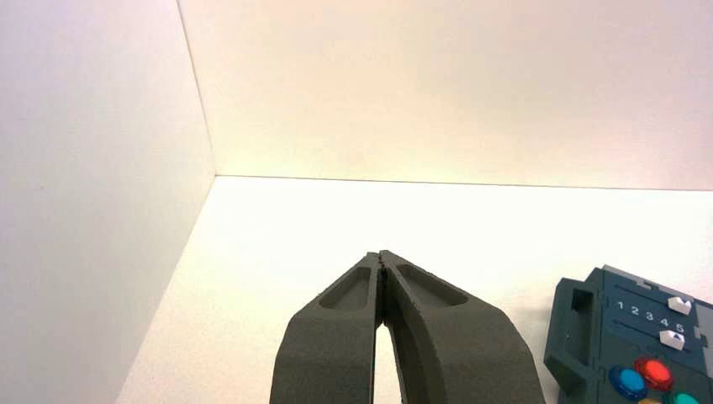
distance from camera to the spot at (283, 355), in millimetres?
71 mm or so.
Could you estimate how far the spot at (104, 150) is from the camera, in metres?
That's 0.373 m.
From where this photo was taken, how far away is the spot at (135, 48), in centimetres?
41.8 cm from the camera.
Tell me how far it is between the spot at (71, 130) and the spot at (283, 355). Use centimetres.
It comes to 36.8 cm.
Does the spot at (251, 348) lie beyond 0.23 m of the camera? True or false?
True
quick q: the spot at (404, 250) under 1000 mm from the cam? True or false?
True
